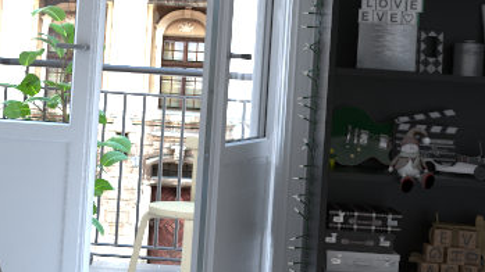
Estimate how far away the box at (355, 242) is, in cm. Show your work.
Edges: (323, 239), (394, 242)
Actual size: about 21.5 cm
Size in pixels = sqrt((394 - 323)^2 + (242 - 239)^2) = 71 px
Focal length: about 1230 px
Distance = focal length * actual size / size in pixels = 1230 * 21.5 / 71 = 372.5 cm
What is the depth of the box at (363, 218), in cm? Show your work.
Edges: (326, 217), (401, 220)
Actual size: about 22.4 cm
Size in pixels = sqrt((401 - 326)^2 + (220 - 217)^2) = 75 px
Distance = focal length * actual size / size in pixels = 1230 * 22.4 / 75 = 367.4 cm
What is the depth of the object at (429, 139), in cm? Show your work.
Edges: (394, 140), (456, 140)
Actual size: about 19.2 cm
Size in pixels = 456 - 394 = 62 px
Distance = focal length * actual size / size in pixels = 1230 * 19.2 / 62 = 380.9 cm
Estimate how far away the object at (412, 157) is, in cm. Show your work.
Edges: (410, 127), (410, 191)
Actual size: about 18.3 cm
Size in pixels = 191 - 127 = 64 px
Distance = focal length * actual size / size in pixels = 1230 * 18.3 / 64 = 351.7 cm
